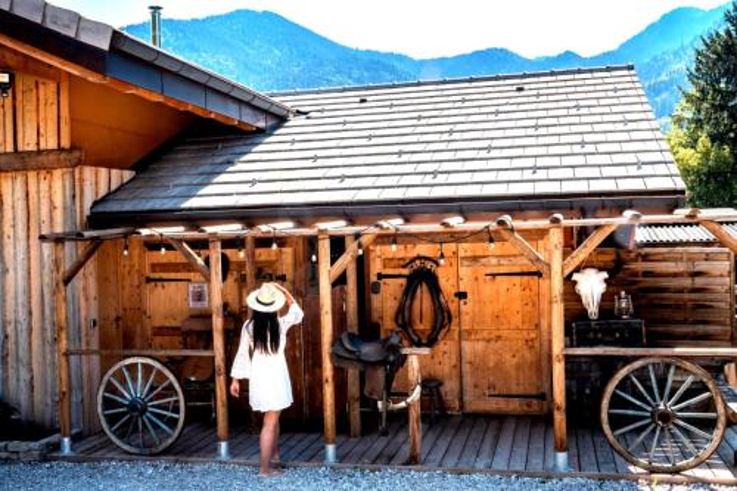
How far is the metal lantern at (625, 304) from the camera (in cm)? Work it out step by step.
Endpoints: (623, 290), (623, 319)
Actual size ≈ 36.2 cm
Size in pixels = 319 - 290 = 29 px
Focal length ≈ 780 px
Distance = focal length × actual size / size in pixels = 780 × 36.2 / 29 = 973.7 cm
